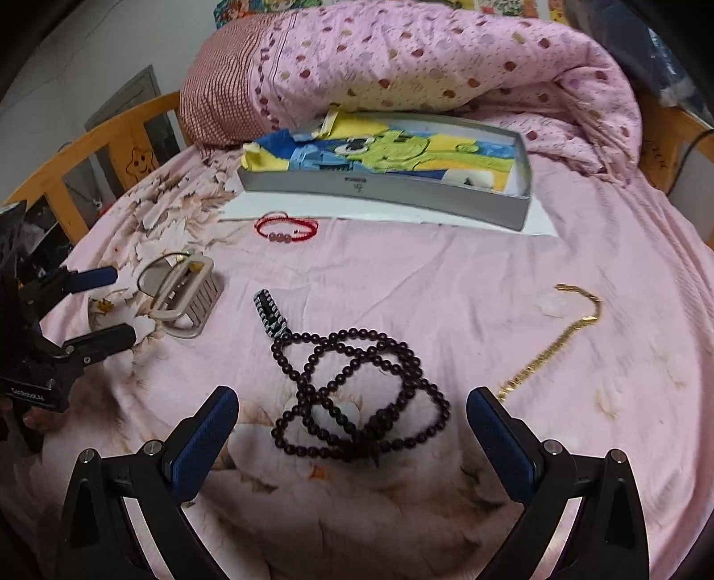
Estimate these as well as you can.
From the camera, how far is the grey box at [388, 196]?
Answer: 9.7 in
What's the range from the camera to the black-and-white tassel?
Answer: 7.1 in
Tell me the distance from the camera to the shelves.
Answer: no shelves in view
